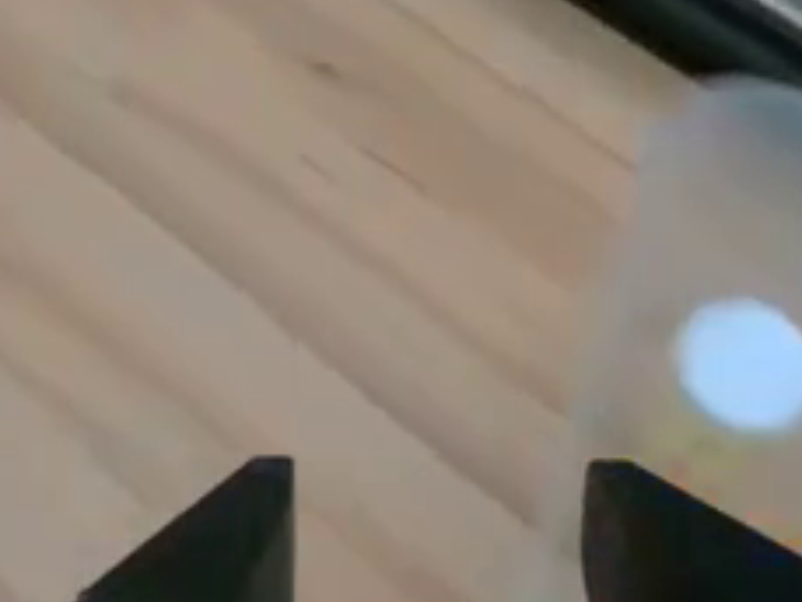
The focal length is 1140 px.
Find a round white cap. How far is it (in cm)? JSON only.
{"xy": [747, 355], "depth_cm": 21.9}
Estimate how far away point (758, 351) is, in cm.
21.9
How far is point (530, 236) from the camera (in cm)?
30.3
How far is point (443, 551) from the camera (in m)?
0.27
